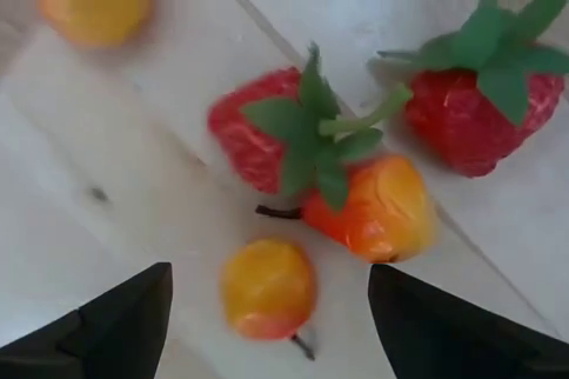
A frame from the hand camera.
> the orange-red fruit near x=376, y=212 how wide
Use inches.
roughly 1.1 in
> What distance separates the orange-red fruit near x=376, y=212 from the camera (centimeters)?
roughly 9.4 cm
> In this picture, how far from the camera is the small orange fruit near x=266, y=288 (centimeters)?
roughly 10.4 cm
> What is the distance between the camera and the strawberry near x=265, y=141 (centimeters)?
roughly 8.9 cm
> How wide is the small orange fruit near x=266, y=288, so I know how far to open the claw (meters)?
roughly 0.027 m
